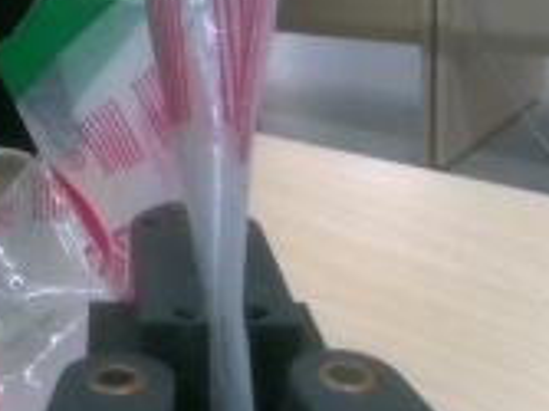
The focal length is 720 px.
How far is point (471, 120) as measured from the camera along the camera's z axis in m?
2.069

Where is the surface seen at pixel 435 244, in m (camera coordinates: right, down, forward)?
(0.103, 0.026, 0.506)

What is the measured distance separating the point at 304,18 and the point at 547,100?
0.770 meters

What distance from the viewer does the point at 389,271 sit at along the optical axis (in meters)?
0.481

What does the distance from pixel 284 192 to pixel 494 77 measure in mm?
1636

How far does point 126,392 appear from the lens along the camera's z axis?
6.9 cm

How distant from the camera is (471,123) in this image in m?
2.077

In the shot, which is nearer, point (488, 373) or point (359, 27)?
point (488, 373)

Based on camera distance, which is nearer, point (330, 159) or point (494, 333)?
point (494, 333)

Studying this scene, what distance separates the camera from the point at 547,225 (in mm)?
518

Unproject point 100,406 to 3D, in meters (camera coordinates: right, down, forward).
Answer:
(-0.016, 0.019, 0.066)

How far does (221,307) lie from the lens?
0.278ft

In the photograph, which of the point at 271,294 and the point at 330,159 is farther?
the point at 330,159

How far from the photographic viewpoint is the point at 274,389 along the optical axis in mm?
83

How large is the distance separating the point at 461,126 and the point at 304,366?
203.9cm

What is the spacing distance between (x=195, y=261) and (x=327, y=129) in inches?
88.19

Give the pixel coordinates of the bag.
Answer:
(162,96)

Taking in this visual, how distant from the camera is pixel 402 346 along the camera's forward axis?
41.7cm
